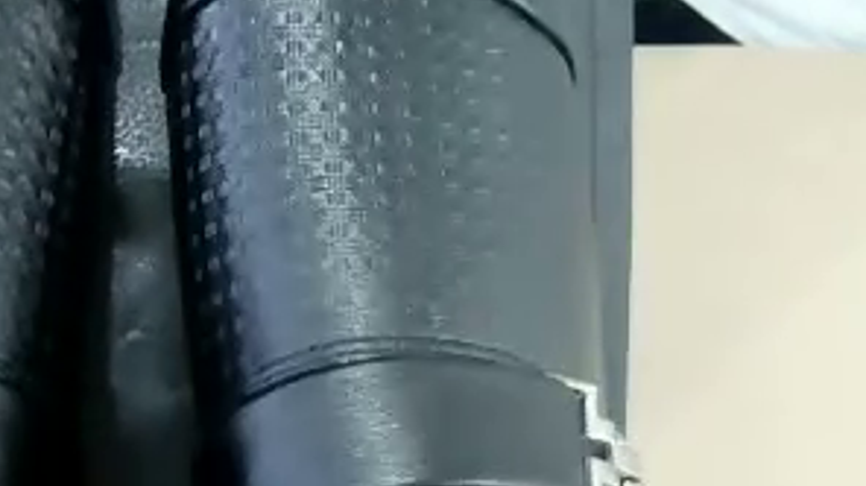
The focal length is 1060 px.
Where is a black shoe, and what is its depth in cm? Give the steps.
Position in the image: (384, 156)
Endpoints: (190, 347), (597, 306)
Apparent span = √((597 − 190)² + (347 − 306)²) = 409 px
Actual span ≈ 6.0 cm
Distance = focal length × actual span ÷ apparent span = 1060 × 6.0 ÷ 409 = 15.6 cm
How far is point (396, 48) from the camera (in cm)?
14.9
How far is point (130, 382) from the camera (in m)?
0.23
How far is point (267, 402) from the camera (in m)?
0.14
